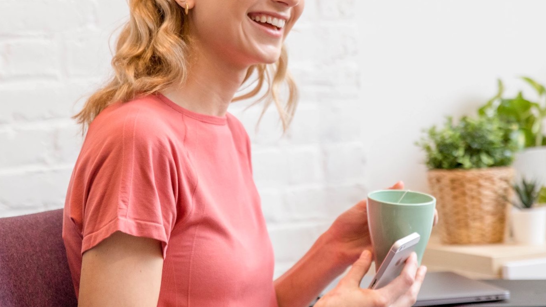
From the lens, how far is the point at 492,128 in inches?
71.7

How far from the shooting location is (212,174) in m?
1.10

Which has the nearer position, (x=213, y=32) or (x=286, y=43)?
(x=213, y=32)

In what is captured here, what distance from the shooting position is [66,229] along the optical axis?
105 cm

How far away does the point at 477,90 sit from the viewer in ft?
7.03

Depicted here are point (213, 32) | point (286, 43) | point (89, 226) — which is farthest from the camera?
point (286, 43)

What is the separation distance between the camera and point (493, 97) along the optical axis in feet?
6.92

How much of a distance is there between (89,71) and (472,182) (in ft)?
2.72

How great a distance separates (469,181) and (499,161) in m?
0.09

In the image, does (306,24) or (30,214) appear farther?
(306,24)

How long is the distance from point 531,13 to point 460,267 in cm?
77

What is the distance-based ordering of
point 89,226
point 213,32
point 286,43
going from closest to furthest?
point 89,226 < point 213,32 < point 286,43

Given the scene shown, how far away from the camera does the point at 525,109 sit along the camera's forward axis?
1.99 m

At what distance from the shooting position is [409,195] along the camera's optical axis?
1155 mm

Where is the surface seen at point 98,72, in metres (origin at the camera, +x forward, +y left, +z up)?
(1.68, 0.35, 0.16)

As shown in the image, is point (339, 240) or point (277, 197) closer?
point (339, 240)

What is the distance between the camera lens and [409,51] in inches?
82.1

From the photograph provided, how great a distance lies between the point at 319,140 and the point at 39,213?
0.77m

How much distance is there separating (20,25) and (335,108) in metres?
0.68

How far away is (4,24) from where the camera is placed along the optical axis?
5.28 ft

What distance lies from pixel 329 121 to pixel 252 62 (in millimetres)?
692

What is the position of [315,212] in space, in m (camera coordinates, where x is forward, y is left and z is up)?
(1.82, -0.09, -0.13)

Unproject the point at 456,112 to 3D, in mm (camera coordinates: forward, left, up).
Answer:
(2123, -462, 104)
